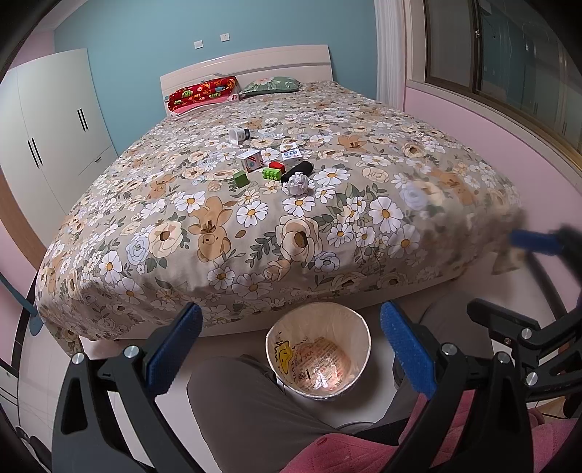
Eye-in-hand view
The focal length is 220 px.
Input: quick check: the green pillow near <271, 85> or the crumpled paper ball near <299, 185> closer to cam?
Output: Going with the crumpled paper ball.
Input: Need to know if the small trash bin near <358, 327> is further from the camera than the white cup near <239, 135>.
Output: Nope
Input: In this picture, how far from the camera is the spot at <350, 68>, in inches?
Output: It's 71.0 in away.
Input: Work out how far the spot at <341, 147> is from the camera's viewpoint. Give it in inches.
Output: Depth: 23.9 in.
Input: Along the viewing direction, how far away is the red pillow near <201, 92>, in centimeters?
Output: Maybe 143.7 cm.
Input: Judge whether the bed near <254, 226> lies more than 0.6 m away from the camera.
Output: Nope
